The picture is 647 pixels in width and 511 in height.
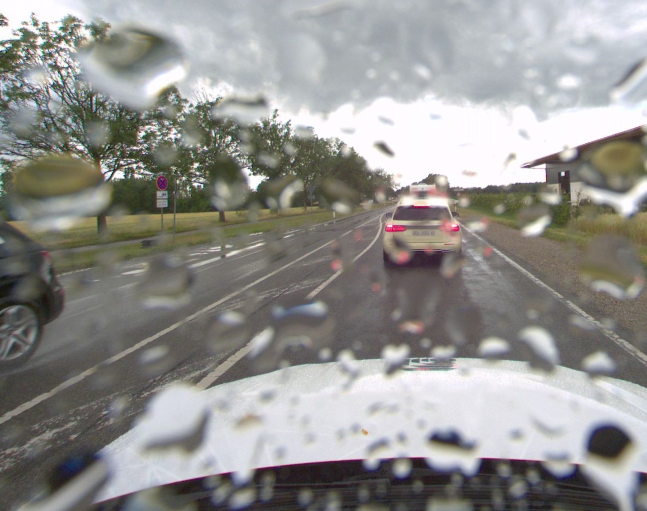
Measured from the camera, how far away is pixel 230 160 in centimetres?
3737

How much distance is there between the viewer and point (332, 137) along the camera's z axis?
3108 inches

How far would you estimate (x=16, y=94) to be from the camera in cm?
1995

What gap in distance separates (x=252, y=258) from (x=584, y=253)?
8916 millimetres

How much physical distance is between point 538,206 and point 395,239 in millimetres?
21764

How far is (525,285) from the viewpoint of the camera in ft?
22.4

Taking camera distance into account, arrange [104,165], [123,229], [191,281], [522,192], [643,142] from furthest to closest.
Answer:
[643,142] → [522,192] → [104,165] → [123,229] → [191,281]

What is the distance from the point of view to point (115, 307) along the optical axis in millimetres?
6440

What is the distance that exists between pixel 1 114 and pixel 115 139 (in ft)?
15.5

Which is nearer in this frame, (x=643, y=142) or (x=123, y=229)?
(x=123, y=229)

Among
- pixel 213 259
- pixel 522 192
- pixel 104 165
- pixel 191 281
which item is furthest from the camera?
pixel 522 192

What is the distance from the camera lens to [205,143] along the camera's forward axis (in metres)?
36.8

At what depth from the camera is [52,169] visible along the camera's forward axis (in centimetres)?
2572

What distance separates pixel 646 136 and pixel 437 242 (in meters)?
44.7

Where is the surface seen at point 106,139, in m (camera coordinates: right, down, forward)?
(-11.08, -6.17, 25.22)

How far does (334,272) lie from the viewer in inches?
356

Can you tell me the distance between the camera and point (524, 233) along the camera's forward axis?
1743 cm

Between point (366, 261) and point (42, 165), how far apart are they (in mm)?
22646

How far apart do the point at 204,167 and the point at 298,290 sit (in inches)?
1246

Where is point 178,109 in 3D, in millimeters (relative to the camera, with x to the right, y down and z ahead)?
(-7562, -7824, 24655)

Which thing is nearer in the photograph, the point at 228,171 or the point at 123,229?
the point at 123,229

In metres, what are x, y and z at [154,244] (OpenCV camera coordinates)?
(-6.62, -0.58, 19.75)

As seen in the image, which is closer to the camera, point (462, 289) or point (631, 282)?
point (631, 282)
